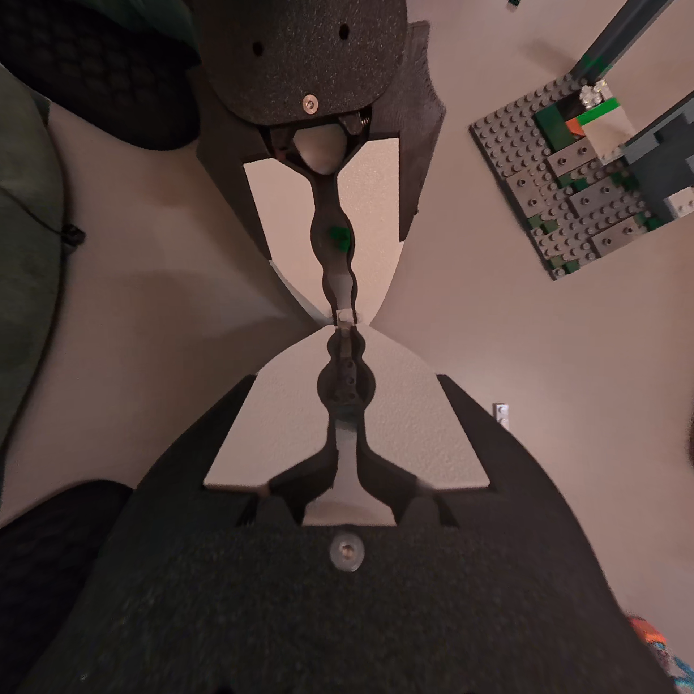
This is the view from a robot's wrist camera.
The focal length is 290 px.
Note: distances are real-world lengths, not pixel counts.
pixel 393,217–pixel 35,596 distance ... 12.6 in
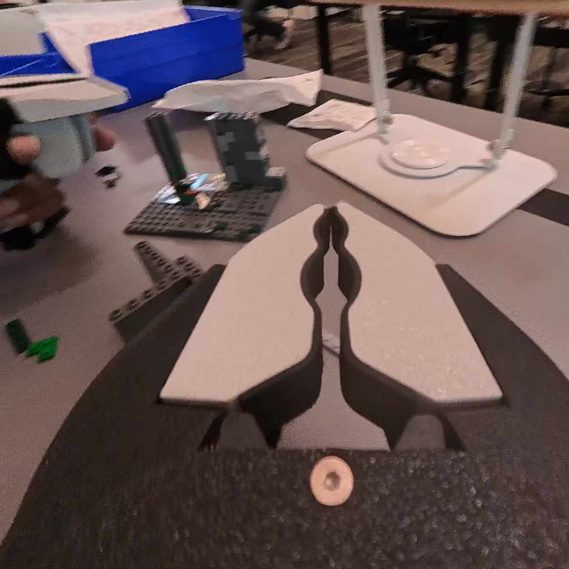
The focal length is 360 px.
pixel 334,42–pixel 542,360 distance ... 179.5 in
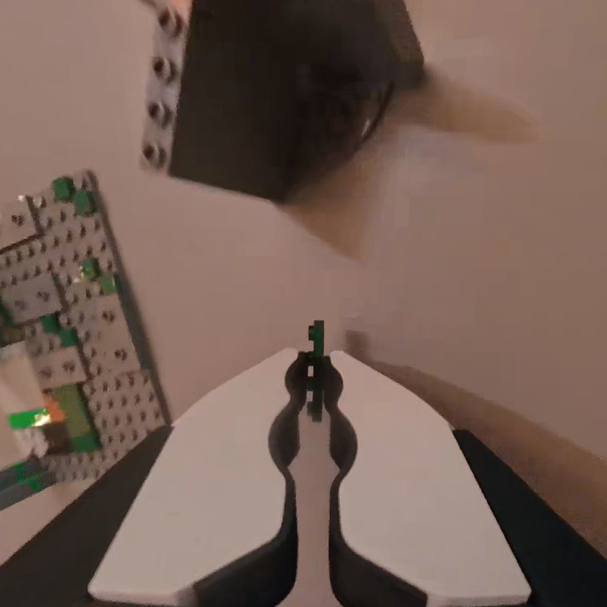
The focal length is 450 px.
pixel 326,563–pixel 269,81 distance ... 6.6 in
